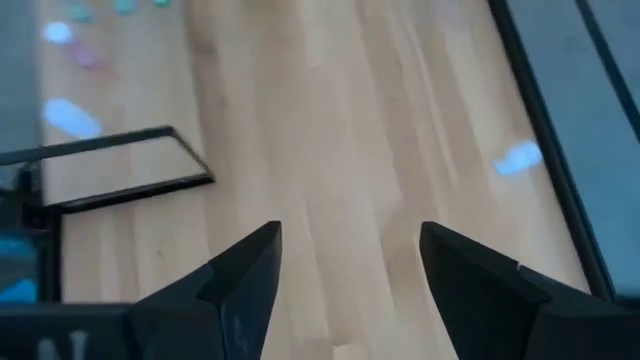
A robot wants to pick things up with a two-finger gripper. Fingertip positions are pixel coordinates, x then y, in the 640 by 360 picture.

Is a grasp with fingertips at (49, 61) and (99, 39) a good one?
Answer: Yes

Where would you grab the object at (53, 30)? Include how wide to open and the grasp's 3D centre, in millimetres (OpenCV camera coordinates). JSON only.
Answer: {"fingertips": [[58, 58], [87, 36]], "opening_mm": 45, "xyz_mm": [-316, -166, 408]}

